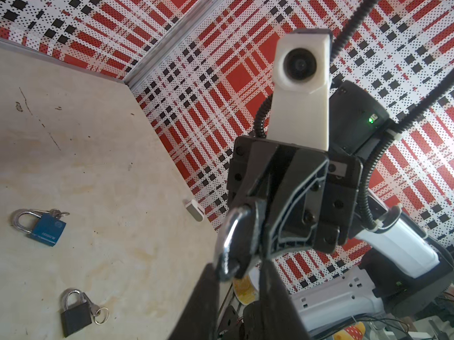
TCP move to the dark padlock near (77, 315) (L/R, U/D, F/B) (centimeters; use signs: + is right and up and forward) = (-22.0, -24.5, 12.0)
the small blue padlock near (46, 232) forward separation from the jaw tips along the tool axis (centimeters) = 18.5
the small blue padlock near (46, 232) offset from gripper (L/R) (centimeters; positive means right) = -28.0
